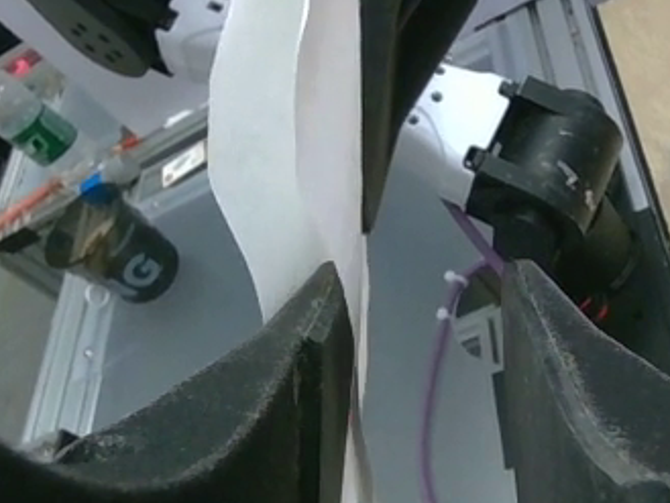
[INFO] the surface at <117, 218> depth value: 31.4 in
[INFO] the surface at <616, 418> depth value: 3.1 in
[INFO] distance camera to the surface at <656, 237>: 21.7 in
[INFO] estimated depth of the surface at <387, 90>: 6.5 in
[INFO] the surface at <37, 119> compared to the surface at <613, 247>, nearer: the surface at <613, 247>
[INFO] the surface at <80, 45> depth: 20.6 in
